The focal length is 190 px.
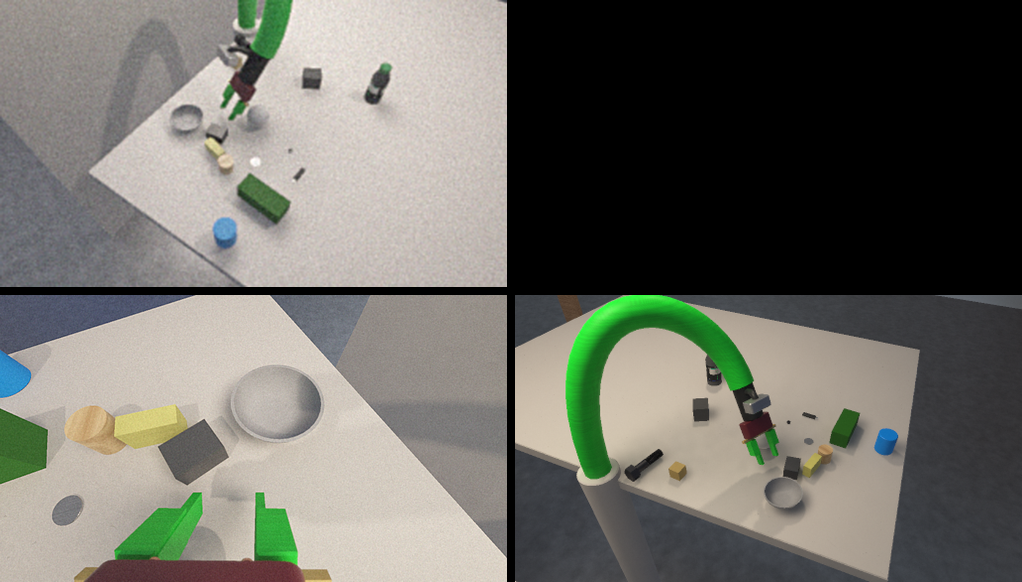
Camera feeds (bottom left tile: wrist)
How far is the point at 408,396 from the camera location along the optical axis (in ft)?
1.639

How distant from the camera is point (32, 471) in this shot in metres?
0.183

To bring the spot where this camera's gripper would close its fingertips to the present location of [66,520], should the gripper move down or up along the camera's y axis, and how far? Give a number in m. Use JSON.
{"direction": "down", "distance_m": 0.023}

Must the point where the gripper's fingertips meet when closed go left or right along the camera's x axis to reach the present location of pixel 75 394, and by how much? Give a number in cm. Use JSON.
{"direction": "left", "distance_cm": 18.8}

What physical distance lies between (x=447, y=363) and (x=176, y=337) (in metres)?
0.522

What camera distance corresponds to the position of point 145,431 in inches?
6.64

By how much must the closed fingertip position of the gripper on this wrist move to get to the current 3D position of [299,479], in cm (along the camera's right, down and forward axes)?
(5.9, -0.9, 3.4)

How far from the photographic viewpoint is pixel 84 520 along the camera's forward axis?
0.166 m

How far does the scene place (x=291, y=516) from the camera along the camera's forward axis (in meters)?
0.163

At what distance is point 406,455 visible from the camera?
0.182m

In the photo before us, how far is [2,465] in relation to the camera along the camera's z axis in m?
0.162

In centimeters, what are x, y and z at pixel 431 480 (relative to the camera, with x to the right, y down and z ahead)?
(15.8, 3.7, 17.2)

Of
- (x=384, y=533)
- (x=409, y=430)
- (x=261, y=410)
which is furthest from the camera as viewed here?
(x=409, y=430)

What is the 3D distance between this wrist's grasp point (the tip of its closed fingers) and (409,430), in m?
0.607

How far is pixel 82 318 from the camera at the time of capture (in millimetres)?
1732

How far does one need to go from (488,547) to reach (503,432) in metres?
0.374

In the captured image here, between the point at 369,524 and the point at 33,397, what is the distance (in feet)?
1.230

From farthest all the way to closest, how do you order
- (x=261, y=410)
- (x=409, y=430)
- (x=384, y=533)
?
(x=409, y=430)
(x=261, y=410)
(x=384, y=533)

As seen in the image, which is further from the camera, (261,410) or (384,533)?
(261,410)

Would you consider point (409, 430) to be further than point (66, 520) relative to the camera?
Yes

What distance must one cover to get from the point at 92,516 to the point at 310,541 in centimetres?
18.6

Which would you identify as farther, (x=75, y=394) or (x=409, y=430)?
(x=409, y=430)

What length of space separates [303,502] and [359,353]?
58.6 cm

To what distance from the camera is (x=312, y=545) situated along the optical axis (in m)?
0.154

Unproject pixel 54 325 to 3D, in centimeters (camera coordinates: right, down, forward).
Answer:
(-175.4, -99.4, 169.8)

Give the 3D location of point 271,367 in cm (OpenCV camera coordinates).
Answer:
(1.9, -7.2, 19.4)

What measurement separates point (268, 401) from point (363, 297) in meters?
2.210
